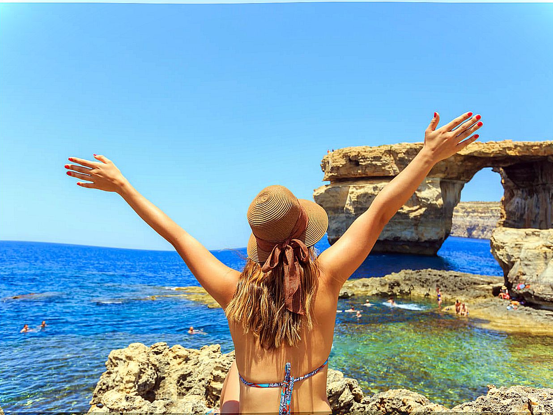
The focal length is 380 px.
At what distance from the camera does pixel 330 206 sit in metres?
28.1

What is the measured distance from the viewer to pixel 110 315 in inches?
767

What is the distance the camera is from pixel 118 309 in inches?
822

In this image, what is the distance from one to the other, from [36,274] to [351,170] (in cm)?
3906

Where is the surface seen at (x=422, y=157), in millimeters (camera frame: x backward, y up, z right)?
(-1479, 194, 572)

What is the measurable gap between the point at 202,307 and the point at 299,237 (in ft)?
57.6

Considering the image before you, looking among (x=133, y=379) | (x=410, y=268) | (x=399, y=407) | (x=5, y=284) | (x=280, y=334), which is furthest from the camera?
(x=5, y=284)

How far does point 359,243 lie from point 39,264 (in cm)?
6676

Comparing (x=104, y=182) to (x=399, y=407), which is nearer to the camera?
(x=104, y=182)

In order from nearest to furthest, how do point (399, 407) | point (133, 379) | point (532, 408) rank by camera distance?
1. point (532, 408)
2. point (399, 407)
3. point (133, 379)

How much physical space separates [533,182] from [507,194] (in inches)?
121

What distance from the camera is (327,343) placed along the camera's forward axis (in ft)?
5.15

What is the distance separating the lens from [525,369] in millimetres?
8726

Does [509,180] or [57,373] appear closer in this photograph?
[57,373]

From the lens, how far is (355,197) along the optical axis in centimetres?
2550

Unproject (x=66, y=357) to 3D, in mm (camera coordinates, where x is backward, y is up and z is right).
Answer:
(-11229, -4415, -6188)

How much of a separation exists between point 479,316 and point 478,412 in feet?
38.7

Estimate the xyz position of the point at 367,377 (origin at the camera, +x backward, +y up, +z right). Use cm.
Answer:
(-829, -372, 201)

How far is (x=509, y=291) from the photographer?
13913 mm

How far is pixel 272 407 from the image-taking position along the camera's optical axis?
1.49 meters

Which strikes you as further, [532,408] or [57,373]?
[57,373]

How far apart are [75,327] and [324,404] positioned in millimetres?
17851

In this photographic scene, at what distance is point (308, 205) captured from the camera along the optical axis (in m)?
1.79
